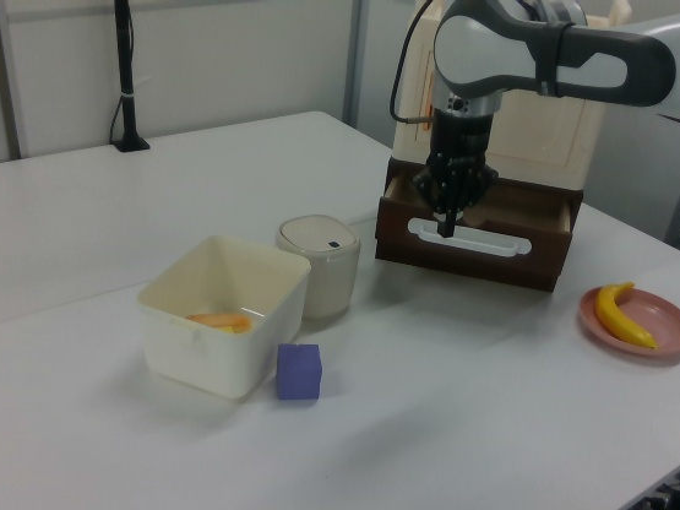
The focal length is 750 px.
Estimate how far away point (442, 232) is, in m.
1.015
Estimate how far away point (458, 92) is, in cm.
78.6
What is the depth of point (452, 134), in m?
0.917
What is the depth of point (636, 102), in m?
0.653
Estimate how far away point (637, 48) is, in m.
0.634
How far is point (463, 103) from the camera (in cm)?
88.7
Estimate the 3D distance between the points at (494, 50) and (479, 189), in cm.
29.2
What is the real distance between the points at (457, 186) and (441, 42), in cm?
25.5
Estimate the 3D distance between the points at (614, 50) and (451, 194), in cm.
34.9
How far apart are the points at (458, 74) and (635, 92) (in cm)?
18.0
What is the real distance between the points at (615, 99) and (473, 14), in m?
0.168
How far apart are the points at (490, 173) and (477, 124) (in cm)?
10.2
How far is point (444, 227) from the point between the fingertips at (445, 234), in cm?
1.9
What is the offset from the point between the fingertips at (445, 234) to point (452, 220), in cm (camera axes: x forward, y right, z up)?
-2.3, 0.7, 1.8
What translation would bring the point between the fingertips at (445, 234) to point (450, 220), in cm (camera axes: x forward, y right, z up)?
-2.5, 0.3, 1.8
